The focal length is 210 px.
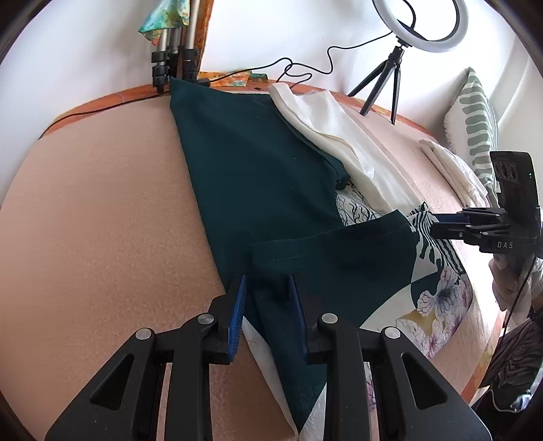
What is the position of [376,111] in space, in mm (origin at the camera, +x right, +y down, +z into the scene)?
(281, -293, 426)

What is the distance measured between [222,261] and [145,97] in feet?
1.012

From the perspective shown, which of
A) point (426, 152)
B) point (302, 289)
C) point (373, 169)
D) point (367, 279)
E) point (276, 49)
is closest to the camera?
point (302, 289)

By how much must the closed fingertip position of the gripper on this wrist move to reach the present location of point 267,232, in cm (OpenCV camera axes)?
(0.0, -3.0, 1.3)

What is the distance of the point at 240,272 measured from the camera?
4.98 inches

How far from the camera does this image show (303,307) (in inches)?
3.36

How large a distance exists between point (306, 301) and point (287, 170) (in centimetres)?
12.0

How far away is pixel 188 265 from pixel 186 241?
0.060ft

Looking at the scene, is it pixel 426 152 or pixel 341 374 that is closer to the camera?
pixel 341 374

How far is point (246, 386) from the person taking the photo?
0.299ft

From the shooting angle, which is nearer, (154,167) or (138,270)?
(138,270)

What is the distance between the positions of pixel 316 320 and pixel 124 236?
0.134 m

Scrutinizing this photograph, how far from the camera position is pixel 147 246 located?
125 millimetres

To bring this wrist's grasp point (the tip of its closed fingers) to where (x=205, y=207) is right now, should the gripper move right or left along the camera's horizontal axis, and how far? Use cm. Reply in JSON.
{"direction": "left", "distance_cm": 4.5}

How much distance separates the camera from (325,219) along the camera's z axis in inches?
6.08

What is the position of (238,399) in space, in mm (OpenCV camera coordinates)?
(-16, 97, 86)

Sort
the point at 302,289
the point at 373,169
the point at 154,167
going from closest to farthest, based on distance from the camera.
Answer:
the point at 302,289
the point at 154,167
the point at 373,169

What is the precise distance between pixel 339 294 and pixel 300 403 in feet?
0.247

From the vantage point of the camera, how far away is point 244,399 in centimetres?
8.6

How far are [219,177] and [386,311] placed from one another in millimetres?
168

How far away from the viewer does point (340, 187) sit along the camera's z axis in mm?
183

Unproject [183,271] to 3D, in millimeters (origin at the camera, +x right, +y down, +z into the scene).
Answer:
(-53, 29, 122)

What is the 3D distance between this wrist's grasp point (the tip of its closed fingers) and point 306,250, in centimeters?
3.3

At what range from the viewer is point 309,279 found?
0.129 metres

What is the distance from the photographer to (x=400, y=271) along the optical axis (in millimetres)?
141

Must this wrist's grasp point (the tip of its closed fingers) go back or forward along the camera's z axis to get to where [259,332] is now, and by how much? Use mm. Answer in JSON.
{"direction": "back", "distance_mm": 21}
